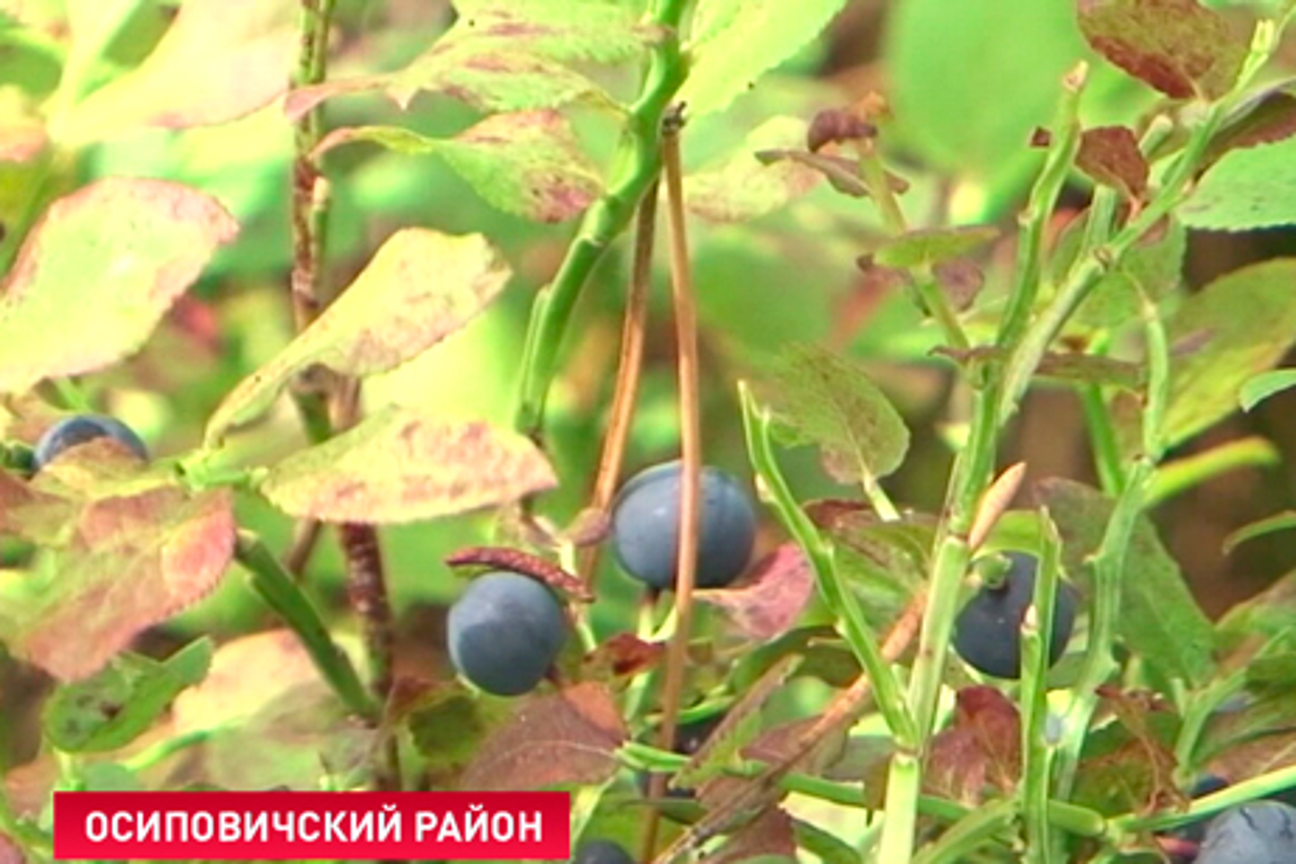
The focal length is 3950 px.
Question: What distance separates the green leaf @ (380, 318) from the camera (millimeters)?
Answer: Roughly 163mm.

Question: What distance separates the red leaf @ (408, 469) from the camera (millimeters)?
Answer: Roughly 158mm.

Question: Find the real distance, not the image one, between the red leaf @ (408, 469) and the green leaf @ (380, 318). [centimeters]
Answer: Roughly 0.8cm.

